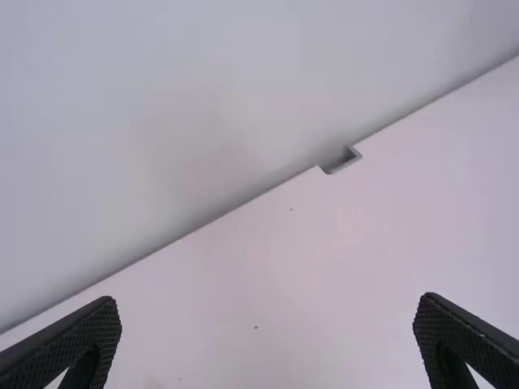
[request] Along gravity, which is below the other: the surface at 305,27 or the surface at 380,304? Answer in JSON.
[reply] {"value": "surface at 380,304"}
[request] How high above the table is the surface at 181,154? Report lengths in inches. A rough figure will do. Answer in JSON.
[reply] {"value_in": 5}
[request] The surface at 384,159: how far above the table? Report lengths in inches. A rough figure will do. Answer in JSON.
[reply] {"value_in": 0}
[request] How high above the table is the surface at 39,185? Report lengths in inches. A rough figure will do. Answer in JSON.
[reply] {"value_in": 7}
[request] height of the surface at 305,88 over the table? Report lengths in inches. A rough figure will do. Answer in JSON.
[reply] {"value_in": 5}
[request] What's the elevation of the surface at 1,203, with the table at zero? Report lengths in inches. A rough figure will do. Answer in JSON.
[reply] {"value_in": 7}
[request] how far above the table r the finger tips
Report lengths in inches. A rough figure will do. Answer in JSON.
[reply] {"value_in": 11}
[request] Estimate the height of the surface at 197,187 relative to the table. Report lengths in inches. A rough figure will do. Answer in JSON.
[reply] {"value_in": 2}
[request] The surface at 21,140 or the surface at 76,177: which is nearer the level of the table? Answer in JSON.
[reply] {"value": "surface at 76,177"}
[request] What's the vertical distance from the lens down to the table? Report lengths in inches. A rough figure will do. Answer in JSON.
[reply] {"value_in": 15}
